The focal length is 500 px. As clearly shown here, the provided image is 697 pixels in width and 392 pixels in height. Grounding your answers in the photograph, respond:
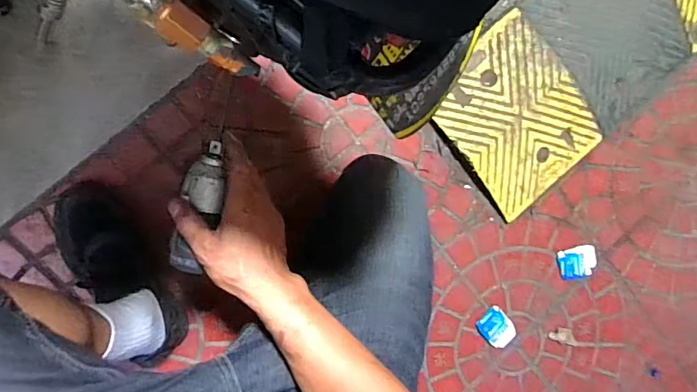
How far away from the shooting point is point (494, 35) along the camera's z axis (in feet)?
2.85

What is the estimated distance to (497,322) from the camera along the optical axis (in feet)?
3.13

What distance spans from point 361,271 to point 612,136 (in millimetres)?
649

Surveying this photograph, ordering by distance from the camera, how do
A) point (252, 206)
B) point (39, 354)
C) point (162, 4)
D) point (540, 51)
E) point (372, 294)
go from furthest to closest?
point (540, 51)
point (372, 294)
point (252, 206)
point (39, 354)
point (162, 4)

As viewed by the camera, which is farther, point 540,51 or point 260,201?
point 540,51

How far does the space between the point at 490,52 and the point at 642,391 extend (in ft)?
2.54

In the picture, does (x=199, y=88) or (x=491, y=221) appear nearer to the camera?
(x=199, y=88)

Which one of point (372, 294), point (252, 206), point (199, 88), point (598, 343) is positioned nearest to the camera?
point (252, 206)

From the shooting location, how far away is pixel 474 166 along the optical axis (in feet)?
2.85

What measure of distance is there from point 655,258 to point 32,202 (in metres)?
1.14

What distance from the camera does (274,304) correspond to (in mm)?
493

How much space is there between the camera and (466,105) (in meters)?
0.86

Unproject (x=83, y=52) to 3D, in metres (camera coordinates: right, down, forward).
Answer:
(-0.397, -0.216, 0.731)

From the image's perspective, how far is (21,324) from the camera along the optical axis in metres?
0.41

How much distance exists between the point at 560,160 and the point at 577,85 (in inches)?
5.46

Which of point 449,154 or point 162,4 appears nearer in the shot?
point 162,4

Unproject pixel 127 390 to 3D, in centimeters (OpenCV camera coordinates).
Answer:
(-20.6, 18.0, 46.4)

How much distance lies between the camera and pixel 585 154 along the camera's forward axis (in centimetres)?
93.6

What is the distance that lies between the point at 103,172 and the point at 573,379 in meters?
0.96

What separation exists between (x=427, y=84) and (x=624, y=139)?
74.8cm

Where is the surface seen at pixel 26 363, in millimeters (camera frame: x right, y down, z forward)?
(-258, 134, 397)

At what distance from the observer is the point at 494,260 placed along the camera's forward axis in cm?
94.0

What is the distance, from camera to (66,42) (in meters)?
0.72
